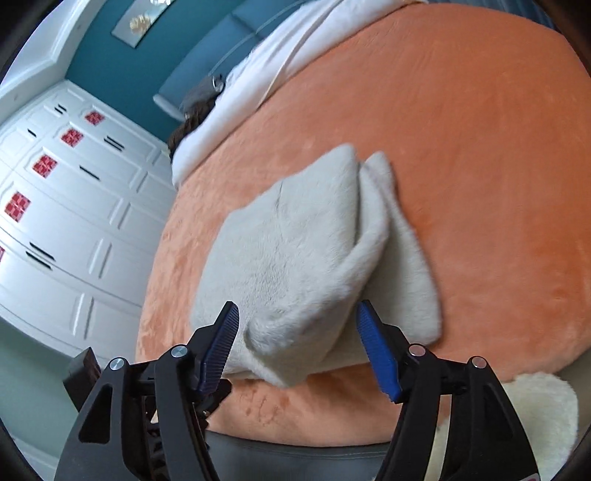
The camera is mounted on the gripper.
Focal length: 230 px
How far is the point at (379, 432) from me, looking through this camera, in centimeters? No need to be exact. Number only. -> 13
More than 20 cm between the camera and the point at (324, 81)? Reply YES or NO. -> YES
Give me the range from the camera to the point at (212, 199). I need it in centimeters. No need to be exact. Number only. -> 61
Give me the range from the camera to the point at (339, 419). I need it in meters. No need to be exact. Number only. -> 0.16
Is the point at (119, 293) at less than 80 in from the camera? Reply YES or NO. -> YES
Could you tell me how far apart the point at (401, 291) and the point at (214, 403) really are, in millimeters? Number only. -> 163
